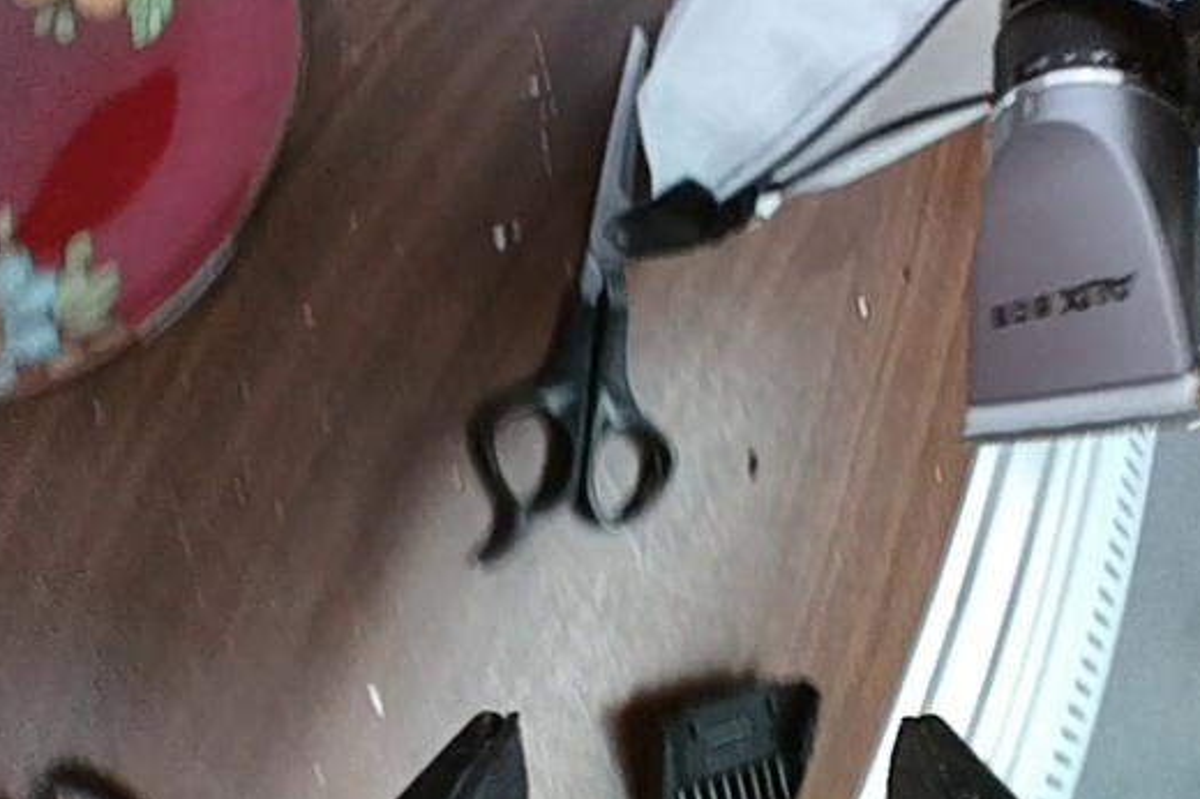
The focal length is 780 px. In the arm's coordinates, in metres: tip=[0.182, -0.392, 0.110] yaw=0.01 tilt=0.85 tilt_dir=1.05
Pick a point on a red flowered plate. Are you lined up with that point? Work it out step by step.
Red flowered plate: at (123, 17)
Spot straight below the gripper: (502, 663)
Offset right in the image ≈ -0.123 m
Offset up in the image ≈ 0.146 m
Image right, in the arm's axes = (cos(yaw), sin(yaw)) = (cos(0.01), sin(0.01)) = (1.000, 0.010)
Image up, in the arm's axes = (-sin(yaw), cos(yaw)) = (-0.010, 1.000)
Move = offset right · image right + offset up · image up = -0.123 · (1.000, 0.010) + 0.146 · (-0.010, 1.000) = (-0.124, 0.145) m
Target = tip + move = (0.182, -0.392) + (-0.124, 0.145) = (0.058, -0.247) m
Distance to move = √((-0.124)² + 0.145²) = 0.191 m
Lined up (within 0.02 m)? 0.191 ≥ 0.02, so no
